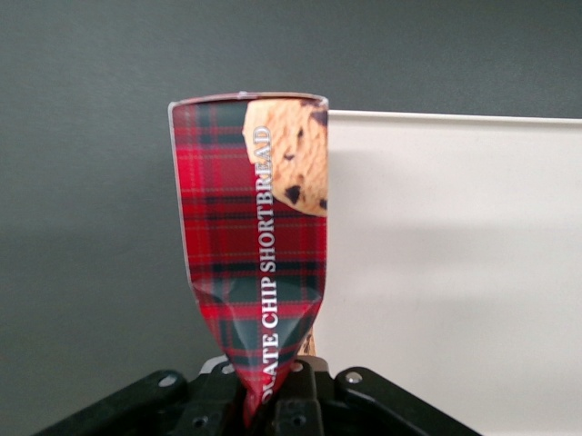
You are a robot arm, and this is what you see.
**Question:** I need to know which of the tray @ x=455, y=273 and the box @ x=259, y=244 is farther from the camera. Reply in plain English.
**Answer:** In terms of distance to the camera, between the tray @ x=455, y=273 and the box @ x=259, y=244 the larger belongs to the tray.

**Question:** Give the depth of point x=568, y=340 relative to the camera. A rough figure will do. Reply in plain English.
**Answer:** From the lens, point x=568, y=340 is about 30 cm away.

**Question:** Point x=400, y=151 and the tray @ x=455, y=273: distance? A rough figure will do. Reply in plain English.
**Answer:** distance from point x=400, y=151 to the tray @ x=455, y=273 is roughly 11 cm

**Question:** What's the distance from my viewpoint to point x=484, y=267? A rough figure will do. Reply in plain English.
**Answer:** From the look of it, point x=484, y=267 is 28 cm from the camera.

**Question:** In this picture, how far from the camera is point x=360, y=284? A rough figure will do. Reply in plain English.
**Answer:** The camera sees point x=360, y=284 at a depth of 28 cm.

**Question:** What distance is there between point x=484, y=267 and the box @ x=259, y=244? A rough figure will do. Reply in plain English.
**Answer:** The Euclidean distance from point x=484, y=267 to the box @ x=259, y=244 measures 26 cm.

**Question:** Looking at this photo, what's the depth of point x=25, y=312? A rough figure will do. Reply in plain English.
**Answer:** Point x=25, y=312 lies at roughly 27 cm from the camera.

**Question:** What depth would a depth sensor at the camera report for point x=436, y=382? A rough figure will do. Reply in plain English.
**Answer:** The distance from the camera to point x=436, y=382 is 30 cm.

